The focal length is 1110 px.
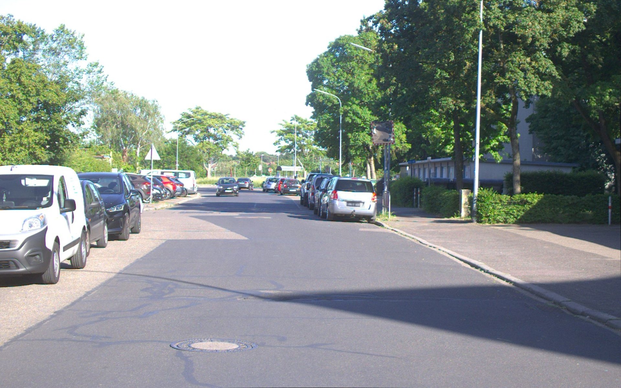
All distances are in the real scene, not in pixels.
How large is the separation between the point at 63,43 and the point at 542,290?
5336 centimetres

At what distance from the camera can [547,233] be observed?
100 ft

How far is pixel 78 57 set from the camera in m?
66.6

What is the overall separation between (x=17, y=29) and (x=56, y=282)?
43.1 metres

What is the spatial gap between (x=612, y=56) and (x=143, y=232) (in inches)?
742

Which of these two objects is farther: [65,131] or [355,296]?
[65,131]

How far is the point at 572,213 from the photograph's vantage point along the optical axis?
36.2 metres

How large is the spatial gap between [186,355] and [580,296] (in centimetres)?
762

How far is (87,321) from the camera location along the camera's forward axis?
11.7 meters

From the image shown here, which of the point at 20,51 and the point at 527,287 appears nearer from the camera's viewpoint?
the point at 527,287

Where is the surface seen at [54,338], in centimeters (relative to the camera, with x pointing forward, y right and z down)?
(1051, -241, 140)

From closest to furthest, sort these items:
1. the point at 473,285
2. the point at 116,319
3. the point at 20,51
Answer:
the point at 116,319 → the point at 473,285 → the point at 20,51

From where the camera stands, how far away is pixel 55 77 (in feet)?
199

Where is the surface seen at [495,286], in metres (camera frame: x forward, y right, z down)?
(16.84, 2.84, 1.45)

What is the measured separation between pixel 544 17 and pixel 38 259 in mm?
25045

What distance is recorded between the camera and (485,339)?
11.0 metres

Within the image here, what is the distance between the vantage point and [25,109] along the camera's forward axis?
57.3 m

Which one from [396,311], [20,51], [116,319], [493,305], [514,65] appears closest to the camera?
[116,319]

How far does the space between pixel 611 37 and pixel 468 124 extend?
11.5 meters

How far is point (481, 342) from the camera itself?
10.6 meters

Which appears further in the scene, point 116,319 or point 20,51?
point 20,51

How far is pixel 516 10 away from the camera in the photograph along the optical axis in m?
36.3

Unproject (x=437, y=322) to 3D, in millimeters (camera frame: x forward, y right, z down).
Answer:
(12048, 1406, 1431)
